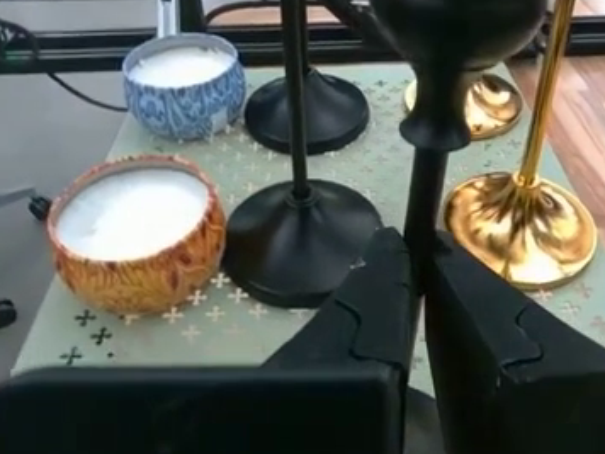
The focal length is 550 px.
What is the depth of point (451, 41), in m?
0.080
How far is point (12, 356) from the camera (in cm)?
125.2
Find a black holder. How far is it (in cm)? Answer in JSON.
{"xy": [303, 225], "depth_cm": 21.8}
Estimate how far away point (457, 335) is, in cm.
7.3
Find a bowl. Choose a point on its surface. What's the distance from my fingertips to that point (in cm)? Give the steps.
Where the fingertips would meet: at (416, 254), depth ≈ 10.9 cm
Bowl: at (136, 218), depth ≈ 20.5 cm
Forward = object depth - fingertip depth = 20.5 - 10.9 = 9.6 cm
Right of the fingertips ≈ -9.5 cm
Down from the fingertips ≈ 0.3 cm
Distance = sqrt(forward^2 + right^2 + down^2) = sqrt(9.6^2 + (-9.5)^2 + 0.3^2) = 13.5 cm
